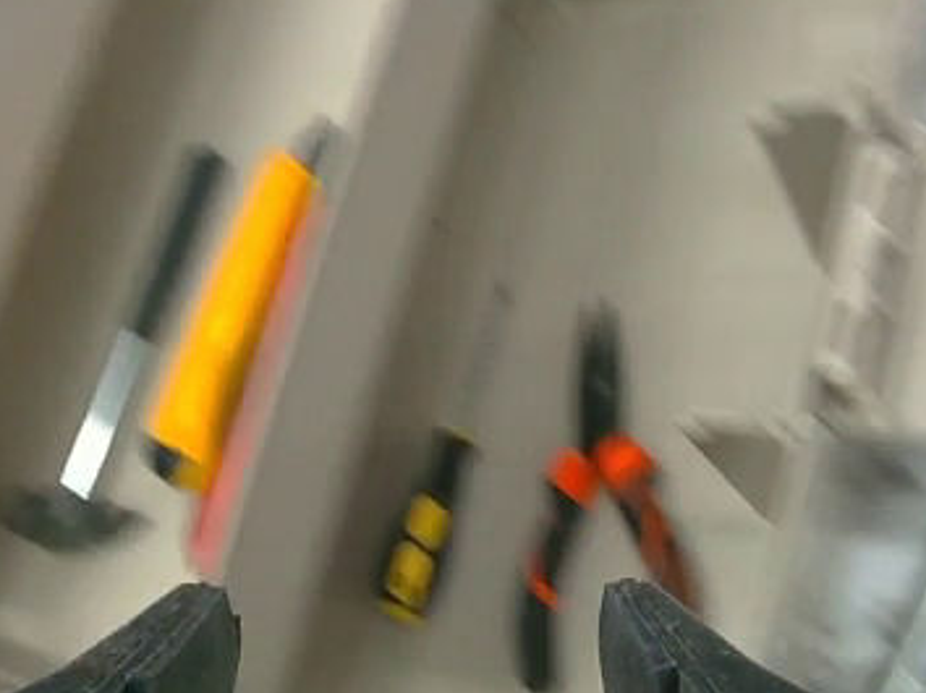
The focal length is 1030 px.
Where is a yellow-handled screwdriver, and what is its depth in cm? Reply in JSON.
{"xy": [419, 540], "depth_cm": 42.6}
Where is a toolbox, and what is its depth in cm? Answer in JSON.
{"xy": [605, 69], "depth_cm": 48.1}
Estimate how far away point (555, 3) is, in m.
0.501
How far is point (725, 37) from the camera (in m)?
0.450
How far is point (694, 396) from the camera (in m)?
0.406
